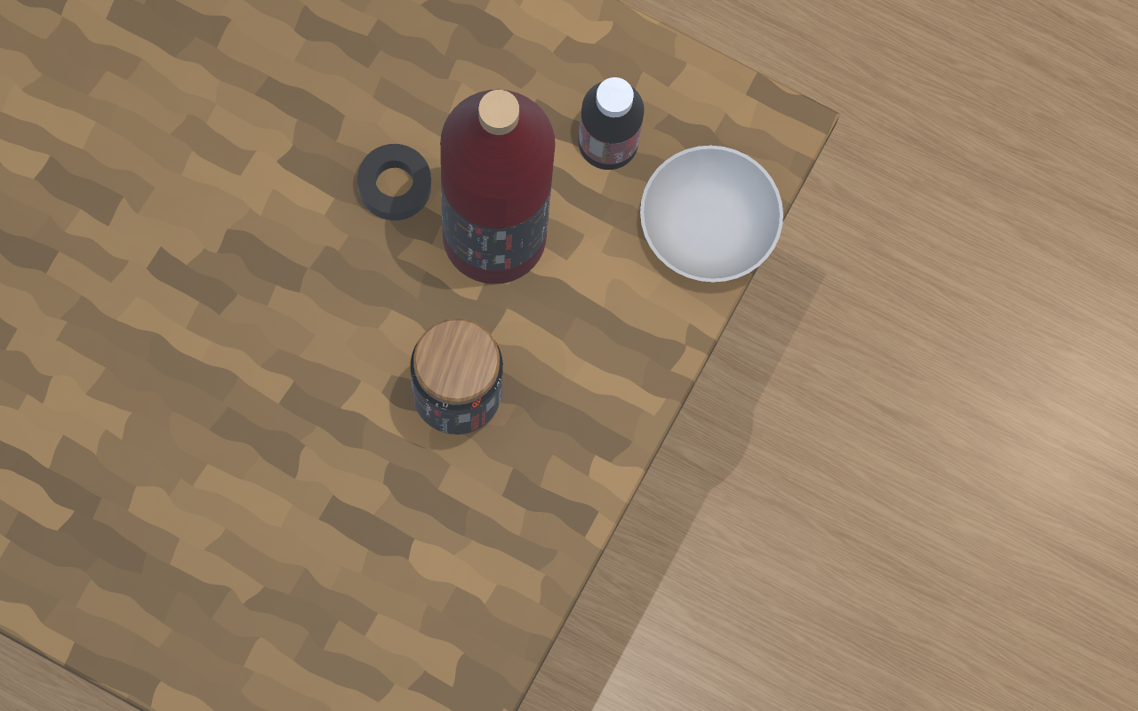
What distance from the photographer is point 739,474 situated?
3.20m

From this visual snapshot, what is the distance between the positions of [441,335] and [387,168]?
8.28 inches

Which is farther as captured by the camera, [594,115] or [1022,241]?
[1022,241]

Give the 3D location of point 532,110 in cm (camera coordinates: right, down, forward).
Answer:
(-2.8, -18.6, 222.5)

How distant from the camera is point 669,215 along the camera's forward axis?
8.103ft

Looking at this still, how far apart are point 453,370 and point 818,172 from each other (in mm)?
1059

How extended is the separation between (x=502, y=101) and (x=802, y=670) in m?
1.15

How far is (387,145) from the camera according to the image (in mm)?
2462

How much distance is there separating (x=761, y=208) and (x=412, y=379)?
0.34 m

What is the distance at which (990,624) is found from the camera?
3164 mm

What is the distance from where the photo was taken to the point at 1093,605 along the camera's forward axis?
3173 millimetres

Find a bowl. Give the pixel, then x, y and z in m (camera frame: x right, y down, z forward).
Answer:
(711, 213), at (0.120, -0.120, 2.473)

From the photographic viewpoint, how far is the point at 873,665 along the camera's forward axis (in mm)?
3148

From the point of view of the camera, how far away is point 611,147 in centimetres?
242.8

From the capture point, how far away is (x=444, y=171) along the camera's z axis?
225.6 cm

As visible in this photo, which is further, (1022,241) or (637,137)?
(1022,241)

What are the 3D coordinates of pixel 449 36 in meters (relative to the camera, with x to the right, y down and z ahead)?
(-0.102, -0.273, 2.510)
